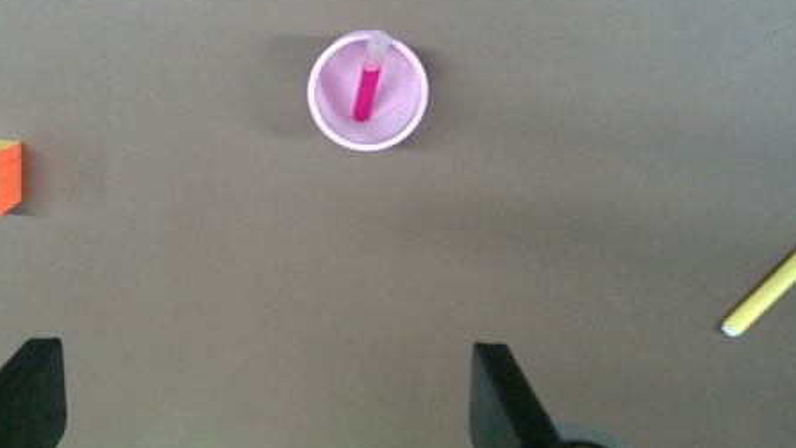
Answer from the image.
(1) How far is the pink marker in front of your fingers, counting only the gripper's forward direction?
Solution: Approx. 35.5 cm
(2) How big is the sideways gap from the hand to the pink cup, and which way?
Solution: Right 8.7 cm
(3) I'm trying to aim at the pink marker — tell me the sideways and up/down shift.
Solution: Right 5.6 cm and up 9.0 cm
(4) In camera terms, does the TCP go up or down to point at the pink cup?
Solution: Up
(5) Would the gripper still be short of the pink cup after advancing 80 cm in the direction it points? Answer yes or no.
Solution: No
